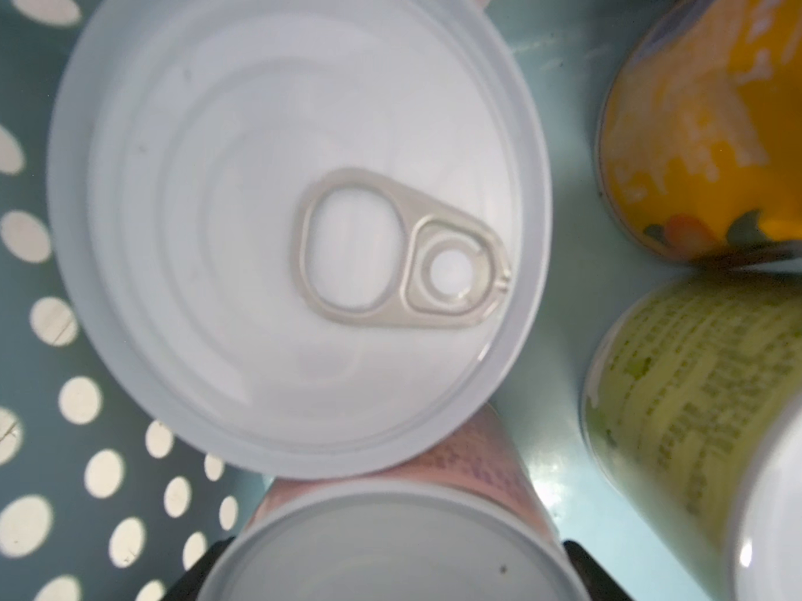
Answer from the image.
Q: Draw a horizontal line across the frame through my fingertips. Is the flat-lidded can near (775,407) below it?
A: no
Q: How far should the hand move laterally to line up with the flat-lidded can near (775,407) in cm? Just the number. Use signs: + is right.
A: +6.0
